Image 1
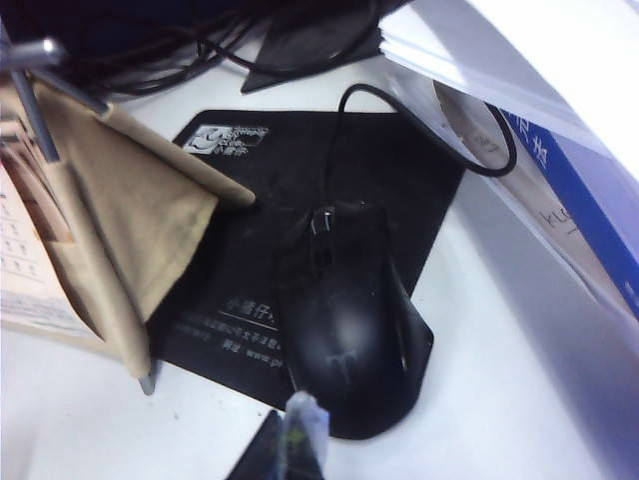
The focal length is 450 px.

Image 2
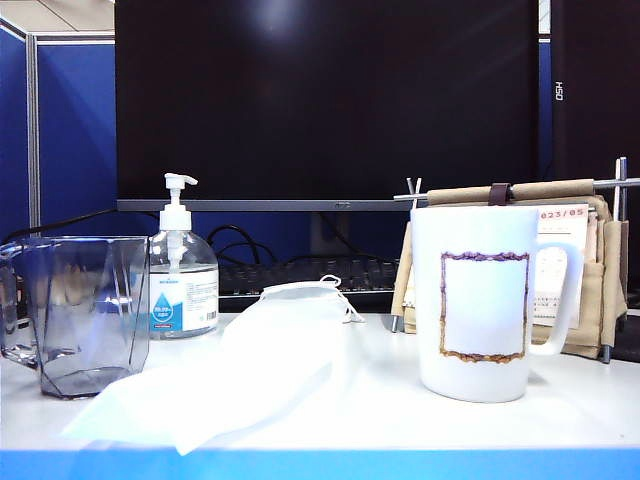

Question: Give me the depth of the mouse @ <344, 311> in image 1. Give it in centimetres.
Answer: Seen from the camera, the mouse @ <344, 311> in image 1 lies at a depth of 18.0 cm.

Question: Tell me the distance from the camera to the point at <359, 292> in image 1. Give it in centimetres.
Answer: The camera's distance to the point at <359, 292> in image 1 comes out to 18.4 cm.

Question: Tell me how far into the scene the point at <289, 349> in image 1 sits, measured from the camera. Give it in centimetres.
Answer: The camera sees the point at <289, 349> in image 1 at a depth of 18.9 cm.

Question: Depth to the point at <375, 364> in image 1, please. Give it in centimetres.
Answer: Measured from the camera, the point at <375, 364> in image 1 is 17.5 cm away.

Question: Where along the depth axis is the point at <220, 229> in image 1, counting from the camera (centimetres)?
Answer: The depth of the point at <220, 229> in image 1 is 29.4 cm.

